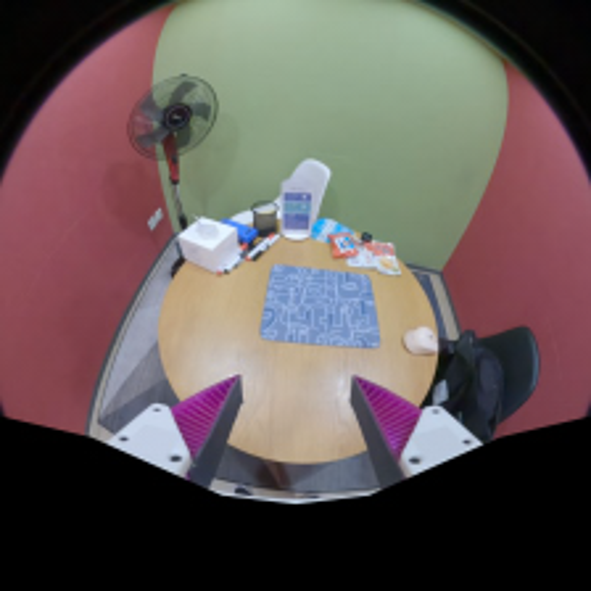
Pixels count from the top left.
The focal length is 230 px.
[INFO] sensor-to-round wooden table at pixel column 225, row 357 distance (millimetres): 492
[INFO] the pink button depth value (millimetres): not in frame
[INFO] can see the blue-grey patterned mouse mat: yes
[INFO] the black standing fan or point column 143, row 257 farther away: point column 143, row 257
